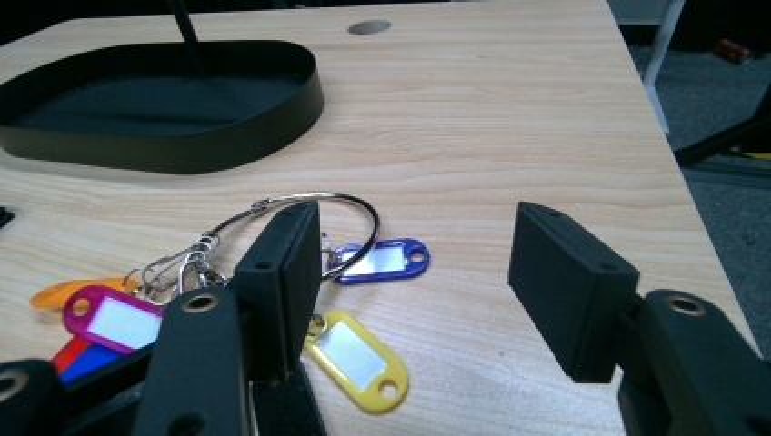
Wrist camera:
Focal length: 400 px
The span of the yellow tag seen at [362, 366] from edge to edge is twenty millimetres.
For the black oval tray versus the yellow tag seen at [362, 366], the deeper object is the black oval tray.
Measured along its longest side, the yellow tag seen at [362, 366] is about forty-two millimetres.
